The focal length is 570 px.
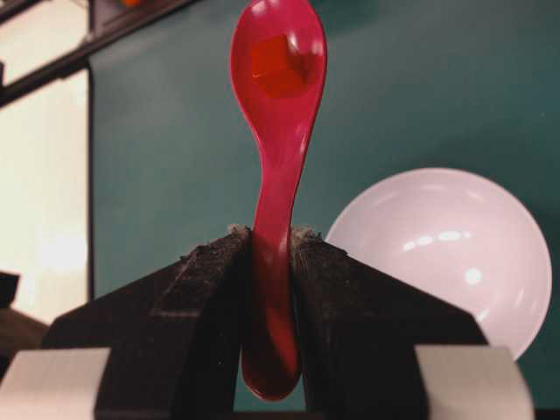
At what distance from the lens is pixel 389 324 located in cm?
8.2

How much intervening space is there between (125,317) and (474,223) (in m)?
0.35

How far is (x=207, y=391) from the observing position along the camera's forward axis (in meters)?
0.10

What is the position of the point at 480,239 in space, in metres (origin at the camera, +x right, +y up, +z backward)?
(0.143, -0.015, -0.399)

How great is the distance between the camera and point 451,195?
40.0cm

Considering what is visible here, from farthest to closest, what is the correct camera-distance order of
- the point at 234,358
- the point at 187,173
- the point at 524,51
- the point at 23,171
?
1. the point at 23,171
2. the point at 187,173
3. the point at 524,51
4. the point at 234,358

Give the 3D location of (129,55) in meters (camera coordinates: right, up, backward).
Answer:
(-0.188, 0.209, -0.730)

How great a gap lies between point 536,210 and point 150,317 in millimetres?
403

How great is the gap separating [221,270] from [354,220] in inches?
12.45

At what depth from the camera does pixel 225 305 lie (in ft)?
0.36

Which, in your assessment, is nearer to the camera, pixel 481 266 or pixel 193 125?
pixel 481 266

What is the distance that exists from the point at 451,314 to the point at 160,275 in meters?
0.06

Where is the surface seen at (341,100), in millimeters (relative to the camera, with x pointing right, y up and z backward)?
(63, 115, -553)

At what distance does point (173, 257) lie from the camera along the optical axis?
22.09 inches

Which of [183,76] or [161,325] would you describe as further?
[183,76]

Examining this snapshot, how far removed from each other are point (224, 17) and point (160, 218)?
0.26 meters

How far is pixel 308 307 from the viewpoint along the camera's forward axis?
0.352 feet

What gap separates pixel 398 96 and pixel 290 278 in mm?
424

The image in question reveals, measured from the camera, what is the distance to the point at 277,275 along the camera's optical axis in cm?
13.7

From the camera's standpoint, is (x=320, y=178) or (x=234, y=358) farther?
(x=320, y=178)

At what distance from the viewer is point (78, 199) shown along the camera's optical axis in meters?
0.66

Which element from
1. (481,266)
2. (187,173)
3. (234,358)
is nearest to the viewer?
(234,358)

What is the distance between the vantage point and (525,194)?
0.44 meters
